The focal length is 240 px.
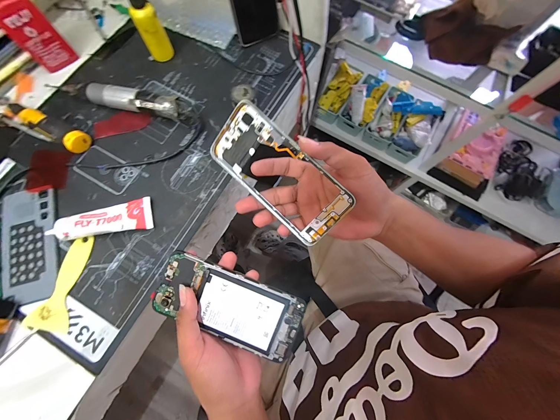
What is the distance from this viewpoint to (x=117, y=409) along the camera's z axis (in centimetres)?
95.3

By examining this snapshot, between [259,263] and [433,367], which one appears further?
[259,263]

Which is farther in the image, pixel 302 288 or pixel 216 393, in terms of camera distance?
pixel 302 288

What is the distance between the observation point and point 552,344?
6.39 inches

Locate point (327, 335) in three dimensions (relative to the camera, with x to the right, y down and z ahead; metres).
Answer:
(0.069, 0.183, 0.349)

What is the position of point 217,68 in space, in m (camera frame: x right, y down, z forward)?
(-0.108, -0.245, 0.414)

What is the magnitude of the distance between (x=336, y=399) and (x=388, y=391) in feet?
0.198

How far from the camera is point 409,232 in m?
0.280

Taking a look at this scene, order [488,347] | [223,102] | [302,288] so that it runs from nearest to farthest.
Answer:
[488,347], [223,102], [302,288]

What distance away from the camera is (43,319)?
0.988 feet

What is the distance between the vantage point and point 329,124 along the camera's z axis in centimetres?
92.8

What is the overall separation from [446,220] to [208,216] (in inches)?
44.38

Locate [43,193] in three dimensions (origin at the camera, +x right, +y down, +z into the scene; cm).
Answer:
(-34.3, -2.3, 34.6)

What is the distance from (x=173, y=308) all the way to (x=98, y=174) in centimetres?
23.9

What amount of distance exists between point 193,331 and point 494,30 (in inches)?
35.95

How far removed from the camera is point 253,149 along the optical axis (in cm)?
26.9

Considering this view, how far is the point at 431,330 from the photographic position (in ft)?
0.738

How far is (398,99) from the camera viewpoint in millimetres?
904

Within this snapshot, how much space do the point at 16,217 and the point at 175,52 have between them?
35.4cm

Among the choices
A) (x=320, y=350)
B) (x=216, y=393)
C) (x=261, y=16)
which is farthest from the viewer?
(x=261, y=16)

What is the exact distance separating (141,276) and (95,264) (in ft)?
0.215

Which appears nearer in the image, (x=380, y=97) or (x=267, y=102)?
(x=267, y=102)

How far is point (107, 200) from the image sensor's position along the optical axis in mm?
346
